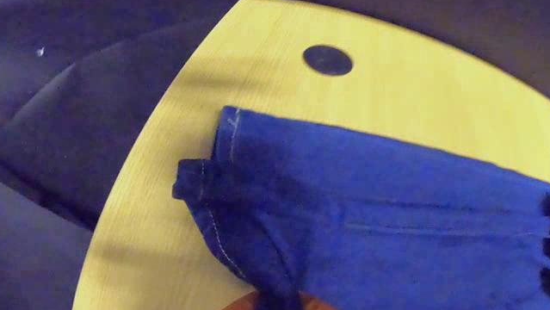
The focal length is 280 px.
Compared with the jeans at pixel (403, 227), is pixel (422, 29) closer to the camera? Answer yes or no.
no
